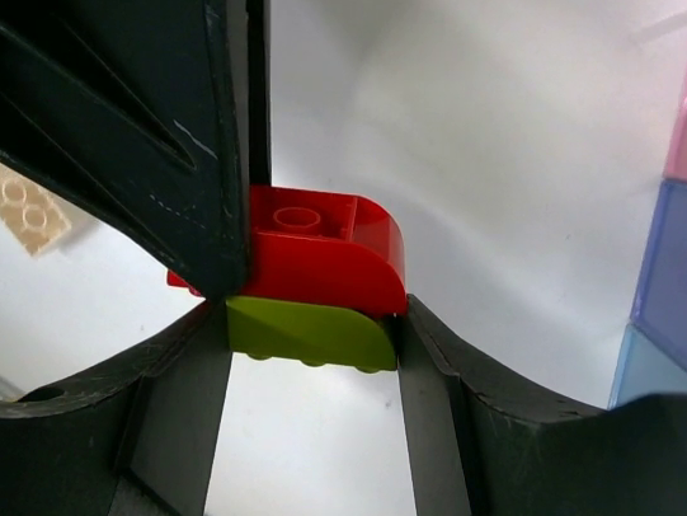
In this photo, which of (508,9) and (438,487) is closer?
(438,487)

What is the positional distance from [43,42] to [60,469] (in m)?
0.071

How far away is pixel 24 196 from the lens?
9.71 inches

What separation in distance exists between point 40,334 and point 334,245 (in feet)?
0.827

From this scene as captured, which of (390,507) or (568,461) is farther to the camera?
(390,507)

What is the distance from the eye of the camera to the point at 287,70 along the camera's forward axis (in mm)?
239

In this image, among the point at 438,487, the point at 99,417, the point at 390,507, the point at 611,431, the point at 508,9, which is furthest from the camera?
the point at 390,507

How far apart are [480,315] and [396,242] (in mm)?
143

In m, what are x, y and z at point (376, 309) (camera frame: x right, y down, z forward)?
(0.008, 0.013, 0.129)

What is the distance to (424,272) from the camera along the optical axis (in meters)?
0.262

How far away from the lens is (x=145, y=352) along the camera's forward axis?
9.7 cm

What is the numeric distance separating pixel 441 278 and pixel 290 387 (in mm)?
106

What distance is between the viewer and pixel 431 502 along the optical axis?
0.325ft

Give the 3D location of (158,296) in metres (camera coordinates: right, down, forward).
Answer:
(-0.104, 0.022, 0.279)

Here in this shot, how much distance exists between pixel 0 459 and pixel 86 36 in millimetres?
74

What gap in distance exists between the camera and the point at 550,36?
8.89 inches

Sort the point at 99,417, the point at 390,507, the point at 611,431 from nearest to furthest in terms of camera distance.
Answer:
the point at 611,431
the point at 99,417
the point at 390,507

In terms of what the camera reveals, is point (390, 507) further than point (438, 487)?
Yes

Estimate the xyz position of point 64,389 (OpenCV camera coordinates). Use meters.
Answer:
(-0.044, 0.021, 0.078)

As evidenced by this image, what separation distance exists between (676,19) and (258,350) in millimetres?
232

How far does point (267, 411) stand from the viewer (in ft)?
0.965

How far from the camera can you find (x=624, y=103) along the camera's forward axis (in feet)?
0.759

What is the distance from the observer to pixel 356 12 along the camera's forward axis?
22.9cm
